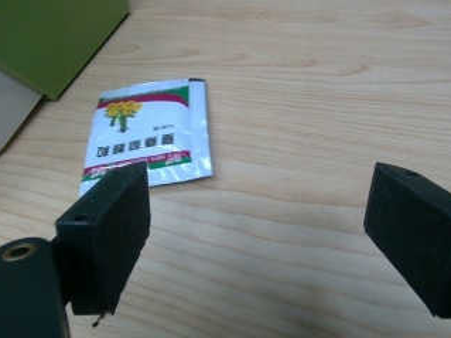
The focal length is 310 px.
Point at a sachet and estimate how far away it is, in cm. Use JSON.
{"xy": [147, 133], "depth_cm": 16.7}
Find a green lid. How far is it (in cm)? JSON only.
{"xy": [34, 33], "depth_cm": 17.7}
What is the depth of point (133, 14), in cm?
26.7
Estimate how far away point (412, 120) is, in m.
0.172
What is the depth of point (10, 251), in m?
0.061
